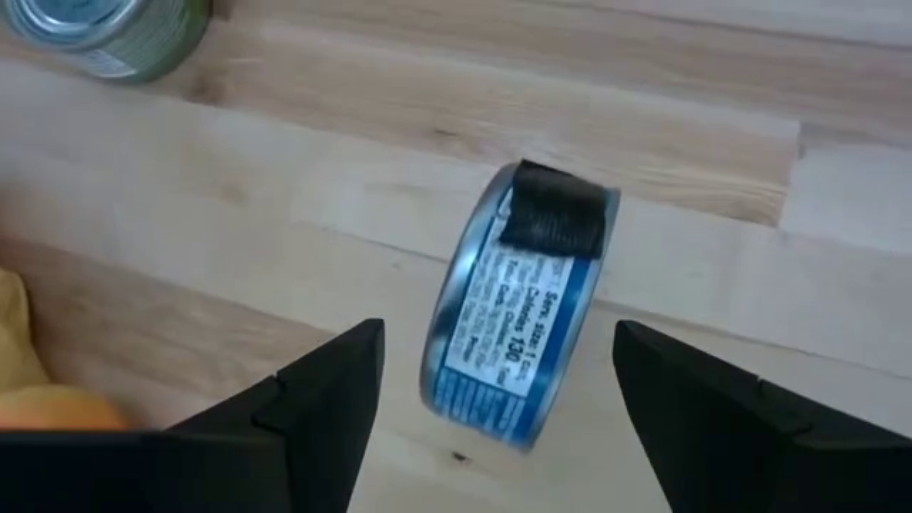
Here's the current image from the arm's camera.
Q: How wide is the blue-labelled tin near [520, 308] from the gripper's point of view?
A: Something like 1.3 in.
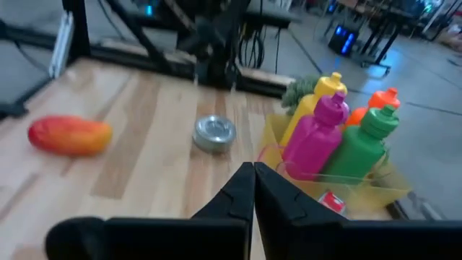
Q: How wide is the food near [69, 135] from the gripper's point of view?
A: Something like 2.5 in.
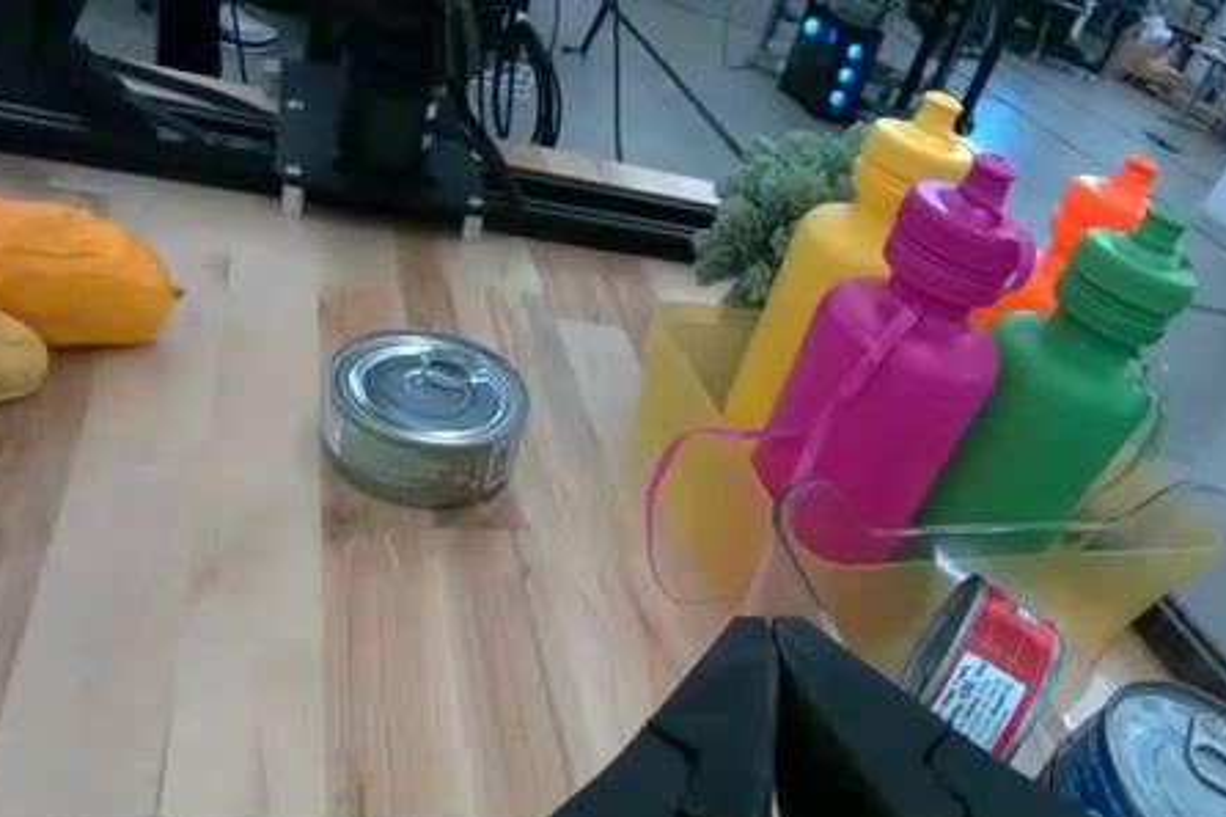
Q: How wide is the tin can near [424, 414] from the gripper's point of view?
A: Something like 3.1 in.
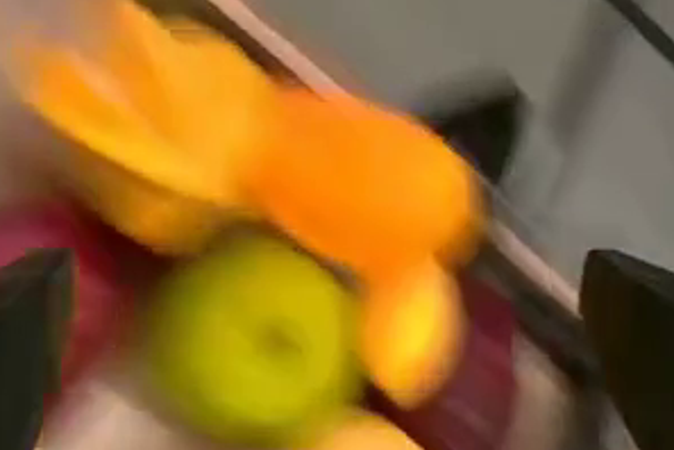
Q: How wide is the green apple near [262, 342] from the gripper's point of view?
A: Something like 2.9 in.
